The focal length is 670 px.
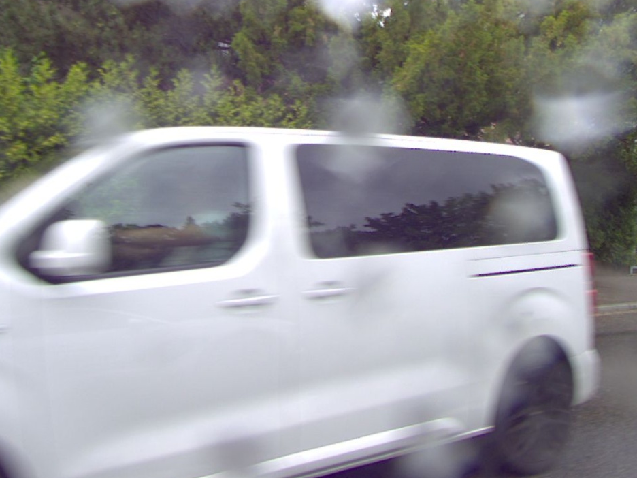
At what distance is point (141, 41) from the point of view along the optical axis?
1184 cm

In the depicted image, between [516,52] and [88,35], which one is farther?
[88,35]

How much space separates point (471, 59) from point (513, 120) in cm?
287

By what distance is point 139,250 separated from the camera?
2732 mm

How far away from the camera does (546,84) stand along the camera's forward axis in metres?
10.4

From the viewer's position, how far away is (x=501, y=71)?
10658mm

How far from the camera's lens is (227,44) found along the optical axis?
12.5 metres

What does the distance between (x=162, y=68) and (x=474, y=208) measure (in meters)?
9.25

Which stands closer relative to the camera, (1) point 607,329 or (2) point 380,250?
(2) point 380,250

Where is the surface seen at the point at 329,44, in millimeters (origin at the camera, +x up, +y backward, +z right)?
(3118, -11114, 158)

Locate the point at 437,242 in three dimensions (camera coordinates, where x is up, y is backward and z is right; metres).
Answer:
(-0.01, -3.62, 0.62)

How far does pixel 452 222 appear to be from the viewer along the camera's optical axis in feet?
12.1

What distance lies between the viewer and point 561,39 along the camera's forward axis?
1082 cm

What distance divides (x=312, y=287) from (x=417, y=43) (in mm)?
7297

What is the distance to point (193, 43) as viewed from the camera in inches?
520

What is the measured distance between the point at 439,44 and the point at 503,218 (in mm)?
7105

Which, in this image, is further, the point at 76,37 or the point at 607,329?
the point at 76,37

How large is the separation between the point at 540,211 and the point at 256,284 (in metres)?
1.87

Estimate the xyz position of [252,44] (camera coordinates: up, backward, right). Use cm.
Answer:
(341, -1200, -122)

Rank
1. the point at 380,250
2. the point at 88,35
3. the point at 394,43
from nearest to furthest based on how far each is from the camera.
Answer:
the point at 380,250, the point at 394,43, the point at 88,35

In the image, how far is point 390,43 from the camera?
10.8m

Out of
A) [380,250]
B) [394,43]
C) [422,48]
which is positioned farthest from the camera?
[394,43]

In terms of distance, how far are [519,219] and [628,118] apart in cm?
881
